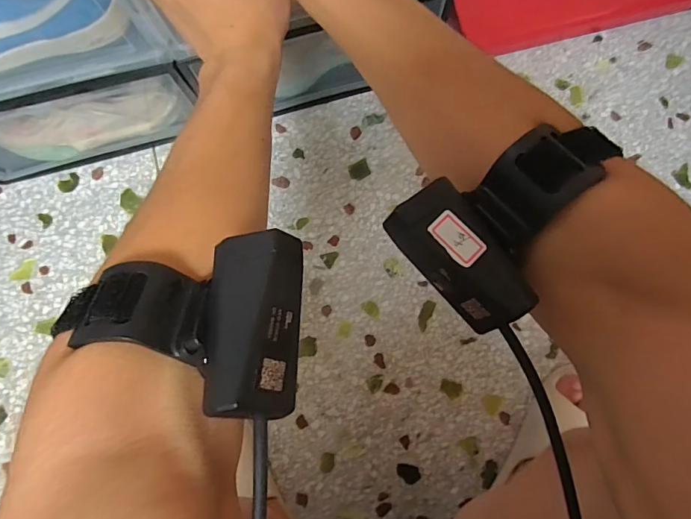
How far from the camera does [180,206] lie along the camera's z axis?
0.212 metres

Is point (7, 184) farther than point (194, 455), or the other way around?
point (7, 184)

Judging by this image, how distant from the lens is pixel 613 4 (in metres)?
0.671

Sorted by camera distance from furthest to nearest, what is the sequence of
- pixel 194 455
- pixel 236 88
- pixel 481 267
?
pixel 236 88
pixel 481 267
pixel 194 455

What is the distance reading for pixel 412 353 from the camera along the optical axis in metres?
0.608

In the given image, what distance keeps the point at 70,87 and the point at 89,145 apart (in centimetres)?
15.5

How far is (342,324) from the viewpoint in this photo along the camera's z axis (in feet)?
2.043

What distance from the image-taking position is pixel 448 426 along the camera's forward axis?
59.6 cm

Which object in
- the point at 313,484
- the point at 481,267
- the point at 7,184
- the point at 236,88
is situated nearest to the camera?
the point at 481,267

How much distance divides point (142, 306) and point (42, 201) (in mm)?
620

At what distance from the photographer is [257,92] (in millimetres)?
266

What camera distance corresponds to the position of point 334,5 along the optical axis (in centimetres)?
24.1

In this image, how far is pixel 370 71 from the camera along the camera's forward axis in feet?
0.796

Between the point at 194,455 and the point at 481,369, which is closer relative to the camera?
the point at 194,455

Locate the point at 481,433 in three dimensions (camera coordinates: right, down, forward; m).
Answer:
(0.189, 0.241, 0.599)

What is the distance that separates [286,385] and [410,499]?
51.9 cm

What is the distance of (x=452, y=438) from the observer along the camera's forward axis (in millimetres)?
596

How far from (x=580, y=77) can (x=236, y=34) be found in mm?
609

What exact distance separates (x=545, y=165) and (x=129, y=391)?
0.613ft

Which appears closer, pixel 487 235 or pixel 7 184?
pixel 487 235

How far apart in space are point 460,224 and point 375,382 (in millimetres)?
467

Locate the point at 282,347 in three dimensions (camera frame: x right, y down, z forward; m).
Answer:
(-0.024, 0.033, 0.166)

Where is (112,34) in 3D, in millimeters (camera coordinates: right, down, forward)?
(-252, -244, 469)
